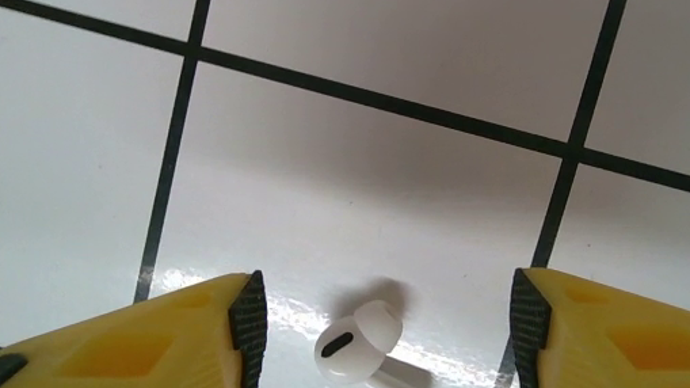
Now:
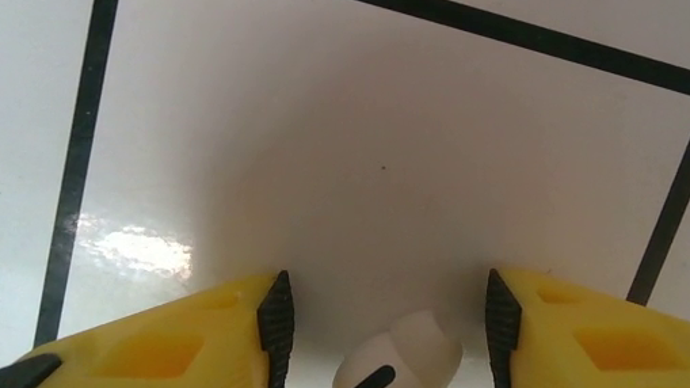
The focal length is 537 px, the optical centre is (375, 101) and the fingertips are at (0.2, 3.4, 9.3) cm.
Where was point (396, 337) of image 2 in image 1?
[359, 315]
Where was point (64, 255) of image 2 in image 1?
[147, 279]
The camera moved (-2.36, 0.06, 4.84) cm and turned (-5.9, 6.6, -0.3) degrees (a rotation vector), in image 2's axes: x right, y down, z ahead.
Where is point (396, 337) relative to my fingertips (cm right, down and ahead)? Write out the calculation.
Match in image 1: (359, 315)
Lens distortion: small
With the camera's turn undone = (359, 315) rotated by (5.9, -6.6, 0.3) degrees = (297, 255)
Parallax in x = 297 - 396 = -99 px
Pixels from centre = 297 - 375 = -78 px
Depth = (focal length * move right - pixels from centre * move ahead) / parallax = (537 * (-2.36) - (-78) * 4.84) / (-99) = (-1267.32 - (-377.52)) / (-99) = -889.8 / (-99) = 9.0 cm
Right of the camera = (x - centre x) * depth / focal length = (396 - 375) * 9.0 / 537 = 0.4 cm
Down from the camera = (y - centre y) * depth / focal length = (337 - 101) * 9.0 / 537 = 4.0 cm
From the fingertips = (right, down, depth) - fingertips = (0.4, 4.0, 9.0) - (0.2, 3.4, 9.3) = (0.2, 0.6, -0.3) cm
Between the fingers? yes
